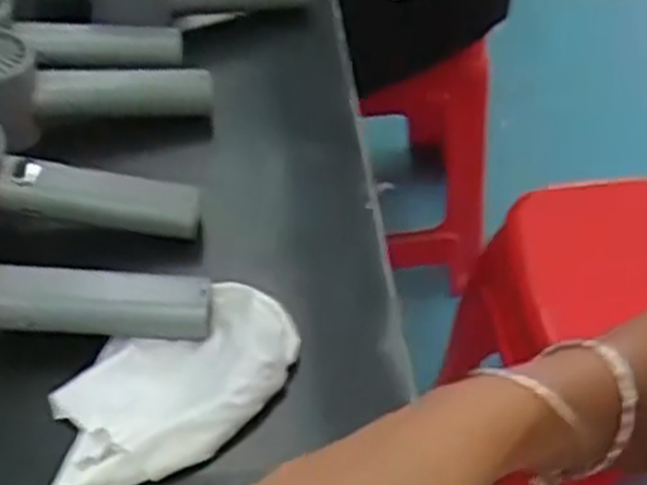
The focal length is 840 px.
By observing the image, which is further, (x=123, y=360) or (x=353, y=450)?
(x=123, y=360)

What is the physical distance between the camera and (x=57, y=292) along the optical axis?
1.375 ft

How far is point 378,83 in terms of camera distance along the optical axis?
111.0 cm

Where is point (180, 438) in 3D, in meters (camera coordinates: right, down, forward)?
(-0.064, 0.089, 0.378)

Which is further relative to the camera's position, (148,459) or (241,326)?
(241,326)

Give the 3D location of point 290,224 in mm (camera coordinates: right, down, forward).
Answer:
(-19, -10, 490)

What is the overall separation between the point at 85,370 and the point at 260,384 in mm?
84

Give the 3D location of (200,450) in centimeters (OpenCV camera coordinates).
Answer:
(-5.6, 9.4, 37.9)

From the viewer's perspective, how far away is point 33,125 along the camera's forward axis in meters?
0.545

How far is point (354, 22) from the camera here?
1.087m

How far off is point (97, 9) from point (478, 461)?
479 millimetres

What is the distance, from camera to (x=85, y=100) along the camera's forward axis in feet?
1.836

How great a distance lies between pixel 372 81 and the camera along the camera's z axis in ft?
3.634

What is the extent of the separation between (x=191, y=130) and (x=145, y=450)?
0.262 m

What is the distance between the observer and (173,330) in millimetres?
422

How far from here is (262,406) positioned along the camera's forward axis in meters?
0.399

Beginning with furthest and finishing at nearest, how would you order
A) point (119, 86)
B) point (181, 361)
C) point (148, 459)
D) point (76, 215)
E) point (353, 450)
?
point (119, 86) → point (76, 215) → point (181, 361) → point (148, 459) → point (353, 450)

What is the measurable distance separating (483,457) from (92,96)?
1.240ft

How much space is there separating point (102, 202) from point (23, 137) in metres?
0.101

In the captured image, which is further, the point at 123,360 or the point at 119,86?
the point at 119,86

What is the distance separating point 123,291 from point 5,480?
0.102 m

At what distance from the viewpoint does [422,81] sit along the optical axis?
1.134 meters

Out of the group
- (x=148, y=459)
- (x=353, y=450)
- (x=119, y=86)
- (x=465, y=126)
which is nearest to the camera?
(x=353, y=450)
